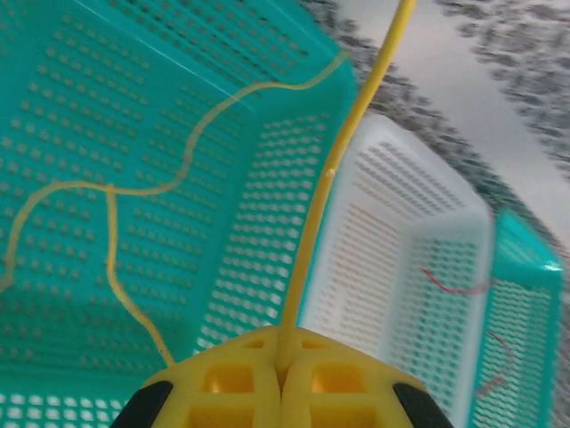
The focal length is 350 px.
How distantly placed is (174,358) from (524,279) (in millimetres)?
608

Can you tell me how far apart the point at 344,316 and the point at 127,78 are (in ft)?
1.11

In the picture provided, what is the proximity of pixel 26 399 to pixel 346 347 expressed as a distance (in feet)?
0.88

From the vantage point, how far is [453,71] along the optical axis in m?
0.32

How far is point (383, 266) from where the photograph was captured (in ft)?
1.53

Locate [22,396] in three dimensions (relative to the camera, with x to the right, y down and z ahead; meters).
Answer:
(-0.177, 0.123, 0.239)

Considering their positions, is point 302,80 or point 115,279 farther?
point 302,80

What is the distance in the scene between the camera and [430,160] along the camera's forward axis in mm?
365

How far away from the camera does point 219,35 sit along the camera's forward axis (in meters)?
0.28

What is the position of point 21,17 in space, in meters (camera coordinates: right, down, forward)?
(-0.175, -0.135, 0.236)

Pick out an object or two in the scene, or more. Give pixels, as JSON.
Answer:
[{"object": "yellow cable", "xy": [329, 169]}]

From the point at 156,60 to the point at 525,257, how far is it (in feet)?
2.07

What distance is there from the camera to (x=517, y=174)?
0.44 meters

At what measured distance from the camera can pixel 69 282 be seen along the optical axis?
0.853 feet

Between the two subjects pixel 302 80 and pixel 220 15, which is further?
pixel 302 80

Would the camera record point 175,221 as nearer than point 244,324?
No

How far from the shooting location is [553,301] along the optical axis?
1.890 feet

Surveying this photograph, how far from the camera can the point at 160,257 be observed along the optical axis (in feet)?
0.98
